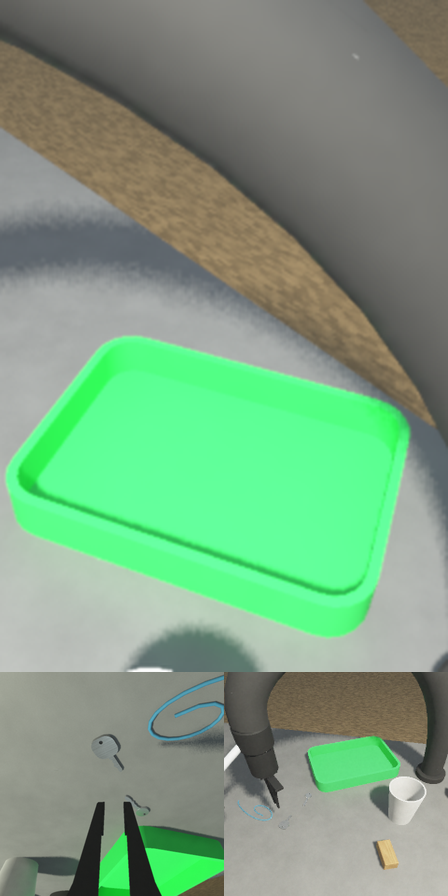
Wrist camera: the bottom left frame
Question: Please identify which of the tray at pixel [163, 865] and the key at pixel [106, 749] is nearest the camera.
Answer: key

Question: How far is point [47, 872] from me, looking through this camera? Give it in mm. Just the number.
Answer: 406

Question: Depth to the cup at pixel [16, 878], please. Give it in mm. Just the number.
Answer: 326

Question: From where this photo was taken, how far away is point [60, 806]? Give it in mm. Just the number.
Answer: 261

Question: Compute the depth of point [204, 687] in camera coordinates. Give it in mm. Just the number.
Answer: 159

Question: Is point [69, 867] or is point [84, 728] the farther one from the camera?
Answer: point [69, 867]

